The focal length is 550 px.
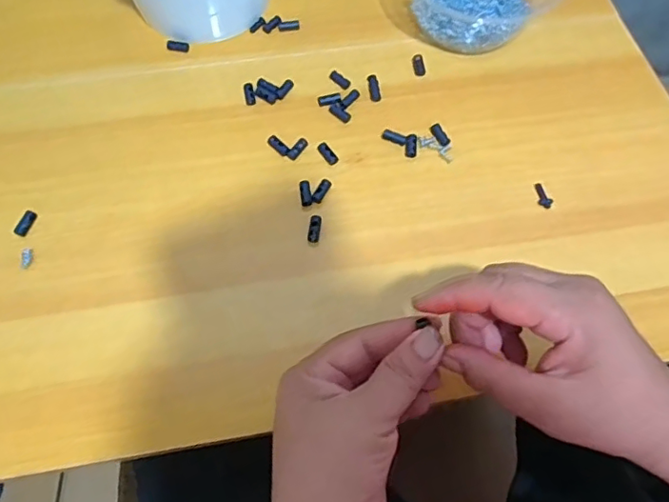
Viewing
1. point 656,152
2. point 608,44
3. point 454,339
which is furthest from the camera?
point 608,44

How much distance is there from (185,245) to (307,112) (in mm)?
142

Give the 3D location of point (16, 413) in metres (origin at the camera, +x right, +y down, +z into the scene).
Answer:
(-0.196, 0.099, 0.341)

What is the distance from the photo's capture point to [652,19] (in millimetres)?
931

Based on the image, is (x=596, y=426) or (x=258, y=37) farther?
(x=258, y=37)

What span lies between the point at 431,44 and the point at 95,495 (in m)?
0.695

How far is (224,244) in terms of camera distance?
1.291 feet

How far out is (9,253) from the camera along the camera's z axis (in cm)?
37.9

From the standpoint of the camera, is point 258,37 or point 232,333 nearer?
point 232,333

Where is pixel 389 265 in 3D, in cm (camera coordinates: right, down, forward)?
(3.8, 0.9, 38.5)

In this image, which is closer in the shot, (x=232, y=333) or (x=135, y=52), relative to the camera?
(x=232, y=333)

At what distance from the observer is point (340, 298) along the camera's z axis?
0.376 metres

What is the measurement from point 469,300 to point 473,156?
0.591 ft

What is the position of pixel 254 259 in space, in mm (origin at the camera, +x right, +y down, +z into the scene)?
(-57, 5, 389)

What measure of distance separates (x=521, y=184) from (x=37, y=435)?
0.365 m

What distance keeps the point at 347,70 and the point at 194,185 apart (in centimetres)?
16.0

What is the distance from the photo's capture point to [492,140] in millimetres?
427

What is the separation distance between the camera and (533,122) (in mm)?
438

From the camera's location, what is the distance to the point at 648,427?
25.8 centimetres

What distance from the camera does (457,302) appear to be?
0.279 metres

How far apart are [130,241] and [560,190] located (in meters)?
0.318

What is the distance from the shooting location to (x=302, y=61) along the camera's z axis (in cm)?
45.2

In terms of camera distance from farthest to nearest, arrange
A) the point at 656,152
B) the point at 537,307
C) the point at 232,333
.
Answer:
the point at 656,152 > the point at 232,333 > the point at 537,307
